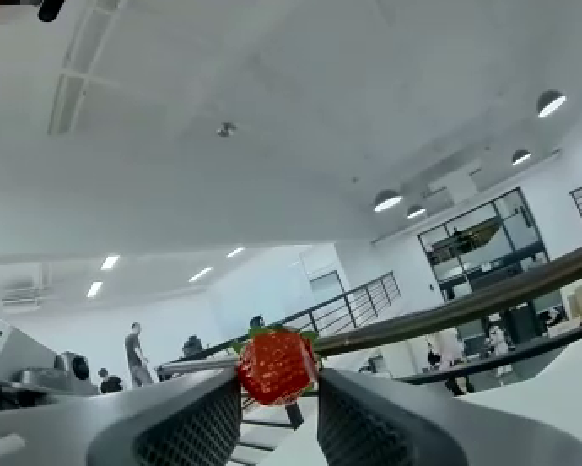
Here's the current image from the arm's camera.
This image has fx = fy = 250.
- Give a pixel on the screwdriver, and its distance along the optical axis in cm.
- screwdriver not found
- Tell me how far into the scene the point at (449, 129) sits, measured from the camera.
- 491 cm
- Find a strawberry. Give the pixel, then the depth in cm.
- (275, 362), 9 cm
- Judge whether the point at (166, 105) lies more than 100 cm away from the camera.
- yep
